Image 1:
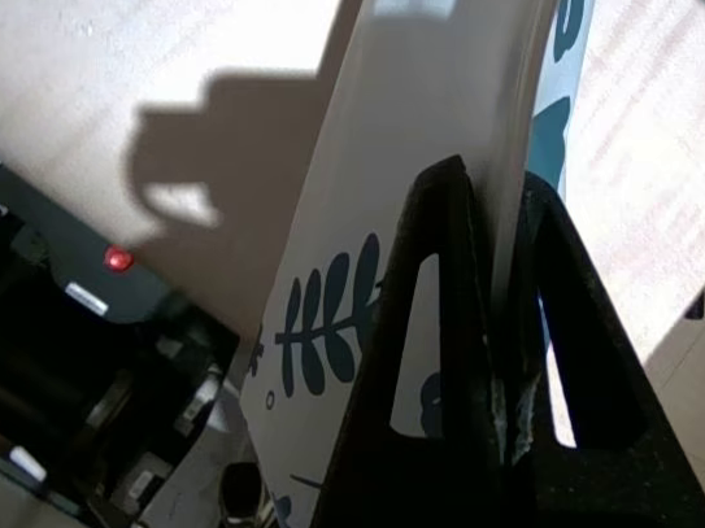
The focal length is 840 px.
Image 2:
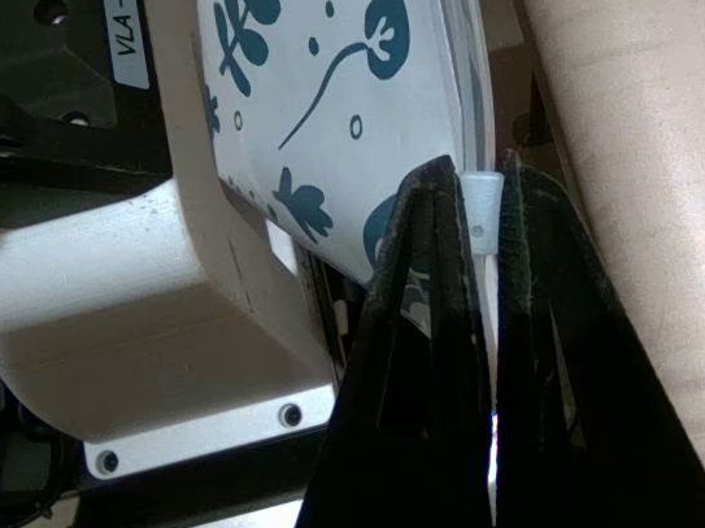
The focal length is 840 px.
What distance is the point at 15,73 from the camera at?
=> That's 8.6 inches.
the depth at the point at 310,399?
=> The point at 310,399 sits about 17.6 inches away.
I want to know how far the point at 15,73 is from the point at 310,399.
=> 10.4 inches or so.
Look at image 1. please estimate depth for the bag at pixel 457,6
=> About 5.3 inches.
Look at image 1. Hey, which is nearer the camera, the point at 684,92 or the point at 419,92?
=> Looks like the point at 419,92.
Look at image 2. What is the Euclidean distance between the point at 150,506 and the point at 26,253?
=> I'd say 9.9 inches.
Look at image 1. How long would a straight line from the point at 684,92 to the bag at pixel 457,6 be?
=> They're about 7.9 inches apart.
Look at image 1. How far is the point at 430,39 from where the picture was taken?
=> About 5.6 inches from the camera.
